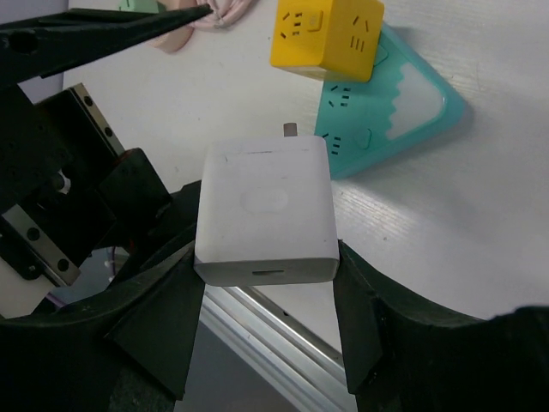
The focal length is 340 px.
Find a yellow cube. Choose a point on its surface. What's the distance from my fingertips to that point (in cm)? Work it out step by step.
Where the fingertips would meet: at (269, 246), depth ≈ 14.9 cm
Yellow cube: at (324, 40), depth ≈ 22.8 cm
Ahead = object depth - fingertip depth = 22.8 - 14.9 = 7.9 cm
Right of the fingertips ≈ 3.5 cm
Down from the fingertips ≈ -12.9 cm
Distance = sqrt(ahead^2 + right^2 + down^2) = sqrt(7.9^2 + 3.5^2 + (-12.9)^2) = 15.5 cm
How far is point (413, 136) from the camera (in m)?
0.252
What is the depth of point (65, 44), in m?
0.136
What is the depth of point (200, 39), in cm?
43.1
